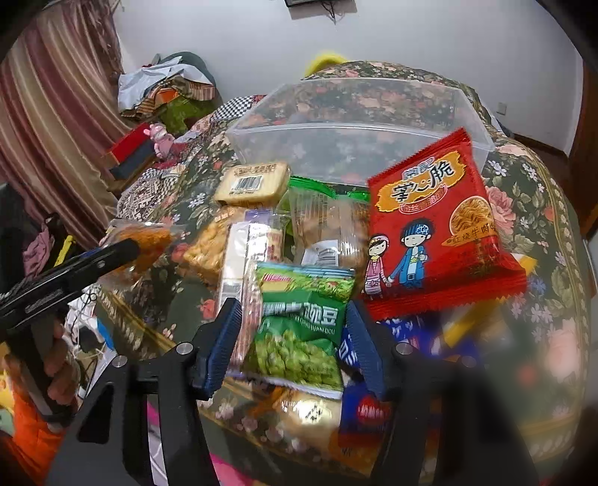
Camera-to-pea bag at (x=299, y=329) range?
4.6 inches.
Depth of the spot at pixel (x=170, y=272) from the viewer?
8.5 inches.
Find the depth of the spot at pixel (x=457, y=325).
3.4 inches.
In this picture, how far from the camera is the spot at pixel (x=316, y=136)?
7.4 inches.
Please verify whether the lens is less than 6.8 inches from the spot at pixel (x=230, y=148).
No.
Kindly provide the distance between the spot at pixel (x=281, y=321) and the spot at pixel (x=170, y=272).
6.1 inches.
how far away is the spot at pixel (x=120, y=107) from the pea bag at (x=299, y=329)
77.9 inches.
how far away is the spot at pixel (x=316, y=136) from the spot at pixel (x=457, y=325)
7.1 inches.
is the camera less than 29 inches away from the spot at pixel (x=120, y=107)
No.
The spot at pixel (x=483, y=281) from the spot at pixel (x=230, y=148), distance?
14.3 inches.
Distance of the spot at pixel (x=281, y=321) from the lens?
4.7 inches.
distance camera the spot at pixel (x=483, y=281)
2.8 inches.
